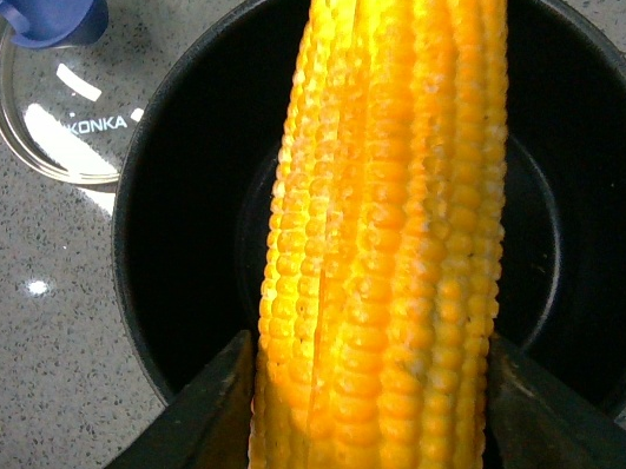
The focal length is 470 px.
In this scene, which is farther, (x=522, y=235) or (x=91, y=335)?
(x=91, y=335)

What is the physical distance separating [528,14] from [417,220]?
92 mm

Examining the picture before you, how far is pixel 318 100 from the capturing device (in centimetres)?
9.5

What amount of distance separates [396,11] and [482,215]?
4.3 cm

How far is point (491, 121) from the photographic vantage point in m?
0.092

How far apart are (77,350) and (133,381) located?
38mm

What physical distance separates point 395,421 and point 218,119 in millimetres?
140

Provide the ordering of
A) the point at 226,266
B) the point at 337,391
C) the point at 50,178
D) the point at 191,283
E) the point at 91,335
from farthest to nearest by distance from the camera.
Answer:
the point at 50,178
the point at 91,335
the point at 226,266
the point at 191,283
the point at 337,391

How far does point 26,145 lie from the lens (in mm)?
266

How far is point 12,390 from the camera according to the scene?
25.0cm

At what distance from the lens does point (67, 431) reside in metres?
0.238

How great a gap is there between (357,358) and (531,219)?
0.468ft

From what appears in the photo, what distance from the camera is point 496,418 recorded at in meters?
0.092

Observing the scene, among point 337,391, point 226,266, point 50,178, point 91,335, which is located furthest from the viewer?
point 50,178

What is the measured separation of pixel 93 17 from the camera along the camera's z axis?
8.50 inches

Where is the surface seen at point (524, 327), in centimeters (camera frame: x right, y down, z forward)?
(8.6, 3.8, 19.0)

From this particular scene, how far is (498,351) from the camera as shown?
0.090 meters

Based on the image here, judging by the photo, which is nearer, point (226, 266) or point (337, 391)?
point (337, 391)

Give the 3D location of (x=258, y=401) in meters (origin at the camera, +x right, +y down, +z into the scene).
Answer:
(-0.011, 0.034, 0.094)

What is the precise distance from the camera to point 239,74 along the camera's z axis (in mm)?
175

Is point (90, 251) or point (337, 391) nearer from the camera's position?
point (337, 391)

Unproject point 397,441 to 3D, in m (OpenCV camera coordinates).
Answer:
(0.015, 0.035, 0.080)
